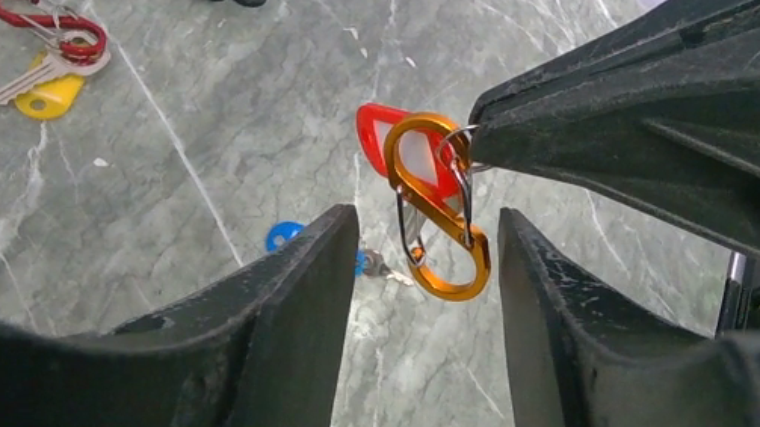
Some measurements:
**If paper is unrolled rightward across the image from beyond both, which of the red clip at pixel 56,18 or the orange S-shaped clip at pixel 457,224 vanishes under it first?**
the red clip

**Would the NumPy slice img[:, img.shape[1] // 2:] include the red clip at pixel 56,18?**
no

